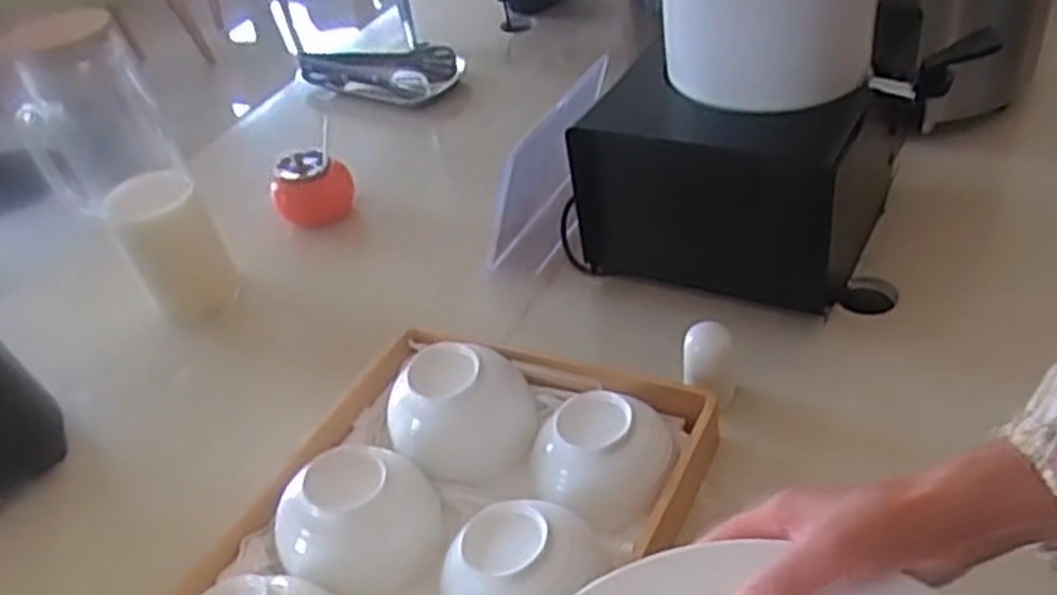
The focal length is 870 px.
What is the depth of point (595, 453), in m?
0.626
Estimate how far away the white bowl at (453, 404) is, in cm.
70.2
